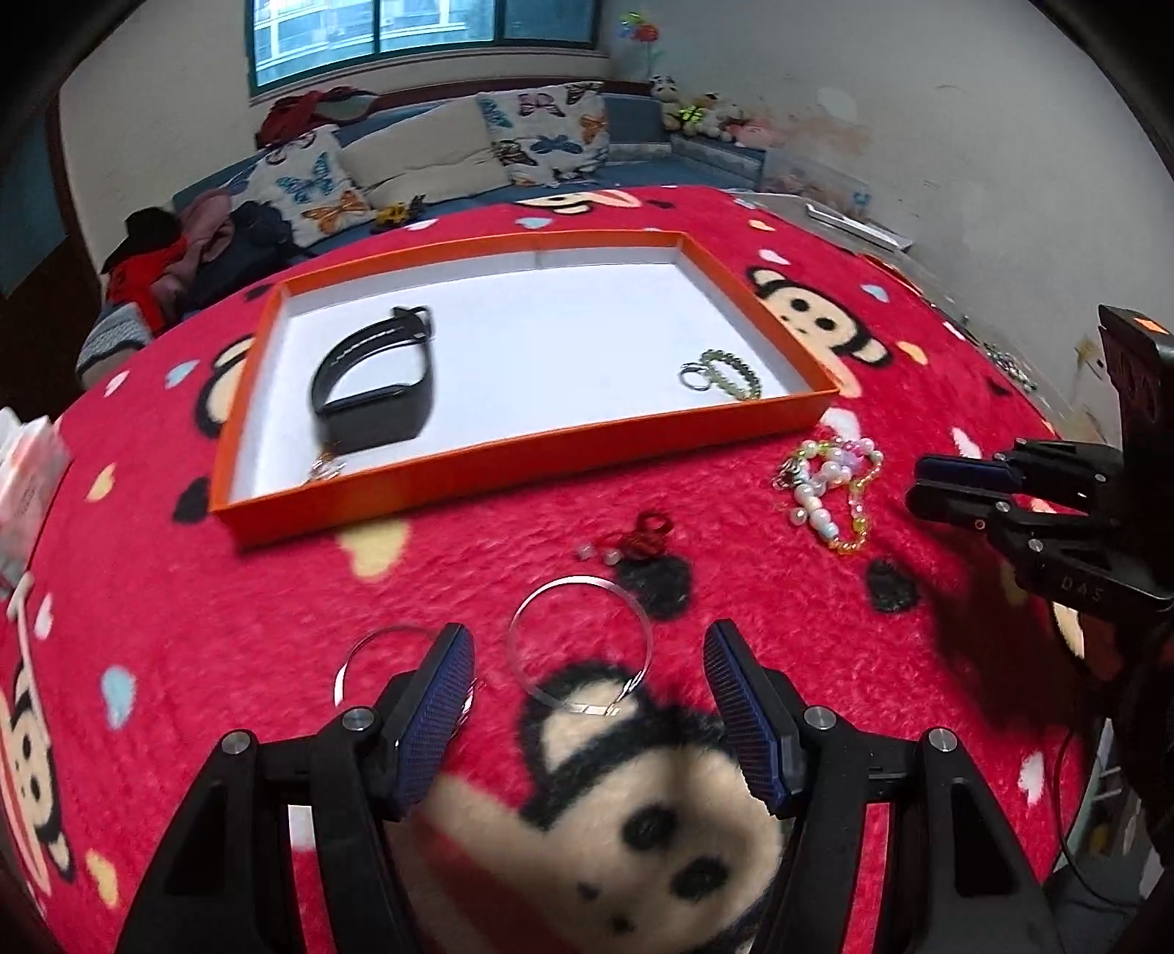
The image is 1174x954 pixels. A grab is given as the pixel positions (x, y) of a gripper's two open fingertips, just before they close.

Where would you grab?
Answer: [[305, 394], [453, 361]]

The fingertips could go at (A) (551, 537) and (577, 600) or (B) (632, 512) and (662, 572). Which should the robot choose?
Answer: B

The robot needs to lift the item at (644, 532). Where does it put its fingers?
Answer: [[621, 494], [661, 597]]

